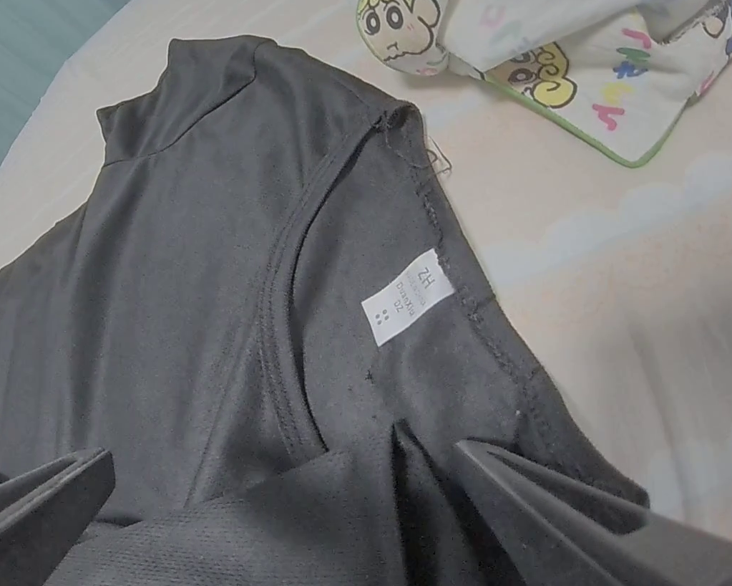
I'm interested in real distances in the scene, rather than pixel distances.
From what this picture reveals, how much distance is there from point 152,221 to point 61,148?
36.7 centimetres

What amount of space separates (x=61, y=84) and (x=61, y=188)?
0.746 meters

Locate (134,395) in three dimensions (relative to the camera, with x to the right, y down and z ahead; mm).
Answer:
(-107, 51, 150)

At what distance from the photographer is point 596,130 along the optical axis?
0.125m

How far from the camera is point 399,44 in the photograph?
0.135 metres

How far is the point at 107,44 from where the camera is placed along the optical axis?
1.892 ft

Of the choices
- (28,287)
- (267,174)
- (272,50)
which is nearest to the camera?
(267,174)

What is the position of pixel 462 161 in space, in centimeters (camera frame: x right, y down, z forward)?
(4.0, -5.1, 14.6)

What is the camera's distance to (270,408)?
12.6 centimetres

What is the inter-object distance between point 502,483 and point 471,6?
15.0cm

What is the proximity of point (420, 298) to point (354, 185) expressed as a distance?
59mm

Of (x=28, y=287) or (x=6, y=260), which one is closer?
(x=28, y=287)

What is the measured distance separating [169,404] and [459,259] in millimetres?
131

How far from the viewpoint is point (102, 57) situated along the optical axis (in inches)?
20.87

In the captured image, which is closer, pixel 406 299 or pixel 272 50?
pixel 406 299

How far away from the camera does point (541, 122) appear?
0.456ft

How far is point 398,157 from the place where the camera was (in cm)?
15.0

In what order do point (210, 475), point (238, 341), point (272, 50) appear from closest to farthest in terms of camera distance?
point (210, 475) → point (238, 341) → point (272, 50)

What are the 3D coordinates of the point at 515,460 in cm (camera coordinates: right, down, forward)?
(3.7, 4.0, 8.7)

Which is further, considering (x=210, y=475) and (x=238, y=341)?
(x=238, y=341)

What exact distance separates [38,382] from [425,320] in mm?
240

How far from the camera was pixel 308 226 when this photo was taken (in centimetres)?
15.1

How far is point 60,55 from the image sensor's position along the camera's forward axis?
3.584ft
